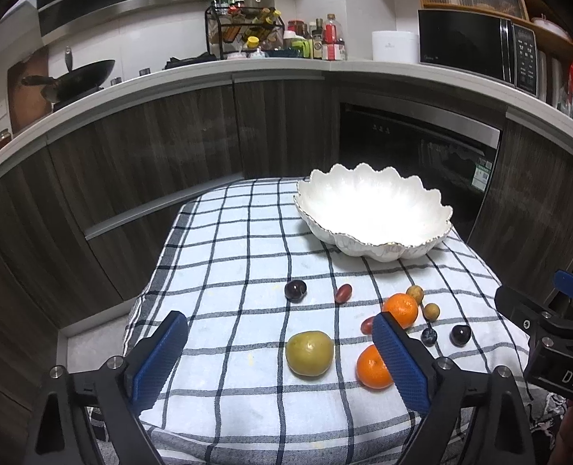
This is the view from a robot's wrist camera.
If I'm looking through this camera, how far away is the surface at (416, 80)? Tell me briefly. In camera coordinates, the surface at (416, 80) has a depth of 516 mm.
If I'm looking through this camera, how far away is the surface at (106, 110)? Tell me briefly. In camera coordinates, the surface at (106, 110) has a depth of 457 mm.
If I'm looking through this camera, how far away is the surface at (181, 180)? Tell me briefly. In camera coordinates, the surface at (181, 180) has a depth of 703 mm.
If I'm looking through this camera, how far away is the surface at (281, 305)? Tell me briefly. In camera coordinates, the surface at (281, 305) has a depth of 300 mm.
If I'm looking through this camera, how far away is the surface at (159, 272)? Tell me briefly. In camera coordinates, the surface at (159, 272) has a depth of 342 mm.
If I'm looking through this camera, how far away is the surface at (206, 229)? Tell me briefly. In camera coordinates, the surface at (206, 229) has a depth of 442 mm.
